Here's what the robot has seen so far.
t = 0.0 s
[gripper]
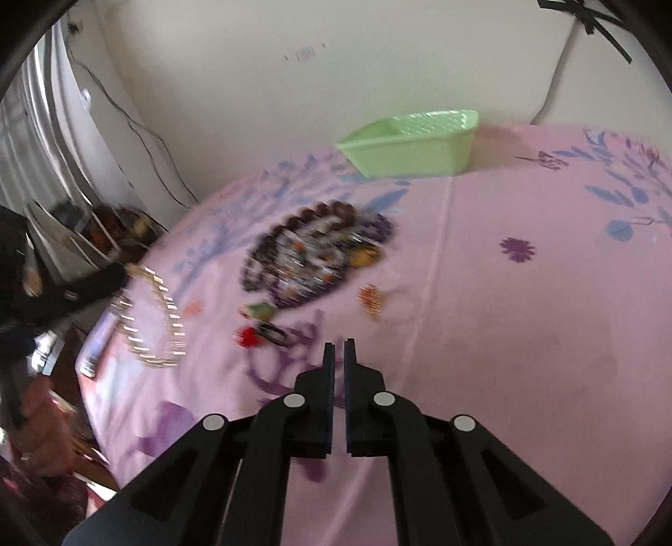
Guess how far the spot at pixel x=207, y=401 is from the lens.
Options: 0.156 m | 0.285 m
0.156 m
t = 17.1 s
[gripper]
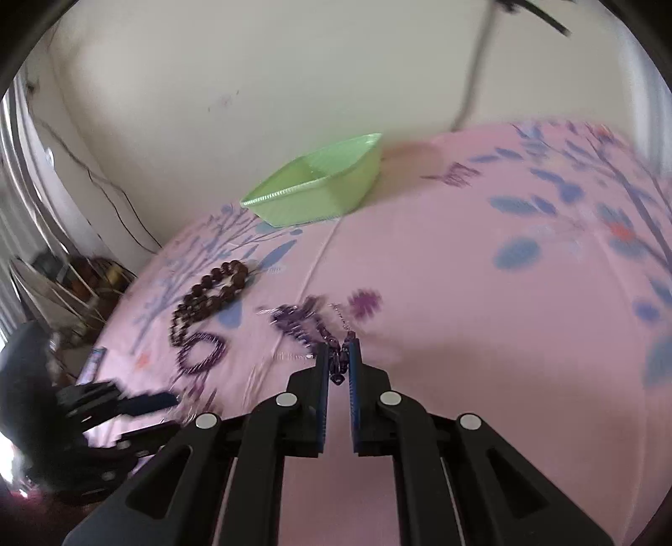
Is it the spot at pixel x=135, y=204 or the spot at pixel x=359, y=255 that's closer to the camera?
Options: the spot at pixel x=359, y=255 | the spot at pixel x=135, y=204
the spot at pixel x=359, y=255
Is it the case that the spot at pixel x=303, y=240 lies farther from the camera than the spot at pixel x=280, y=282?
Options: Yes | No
Yes
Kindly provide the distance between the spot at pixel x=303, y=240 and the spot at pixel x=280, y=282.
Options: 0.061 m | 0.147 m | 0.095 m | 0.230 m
0.061 m
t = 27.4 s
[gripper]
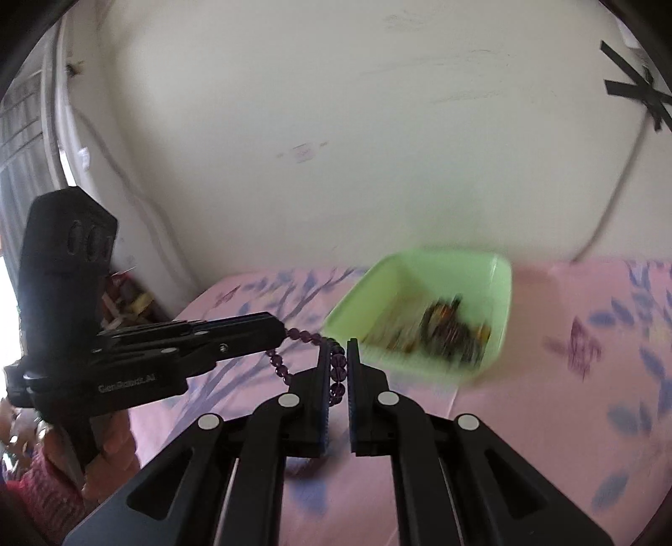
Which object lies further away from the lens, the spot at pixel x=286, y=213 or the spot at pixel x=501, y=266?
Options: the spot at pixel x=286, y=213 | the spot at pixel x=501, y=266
the spot at pixel x=286, y=213
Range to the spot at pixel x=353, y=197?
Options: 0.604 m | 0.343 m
0.343 m
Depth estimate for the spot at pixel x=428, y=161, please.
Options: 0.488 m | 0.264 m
0.264 m
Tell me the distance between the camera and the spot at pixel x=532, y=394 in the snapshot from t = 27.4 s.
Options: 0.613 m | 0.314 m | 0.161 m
0.161 m
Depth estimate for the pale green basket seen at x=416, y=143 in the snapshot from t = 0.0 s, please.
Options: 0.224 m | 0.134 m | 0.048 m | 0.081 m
0.224 m
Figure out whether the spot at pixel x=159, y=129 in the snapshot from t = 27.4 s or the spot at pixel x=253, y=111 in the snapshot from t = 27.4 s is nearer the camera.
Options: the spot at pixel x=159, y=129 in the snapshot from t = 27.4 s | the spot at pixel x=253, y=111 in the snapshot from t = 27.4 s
the spot at pixel x=253, y=111 in the snapshot from t = 27.4 s
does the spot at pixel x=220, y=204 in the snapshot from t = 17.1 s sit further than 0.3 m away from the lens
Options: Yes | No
Yes
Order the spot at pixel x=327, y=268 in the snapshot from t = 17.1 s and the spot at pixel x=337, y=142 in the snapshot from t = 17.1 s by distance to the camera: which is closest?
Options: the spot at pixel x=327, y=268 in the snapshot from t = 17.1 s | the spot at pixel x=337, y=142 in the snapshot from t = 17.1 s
the spot at pixel x=327, y=268 in the snapshot from t = 17.1 s
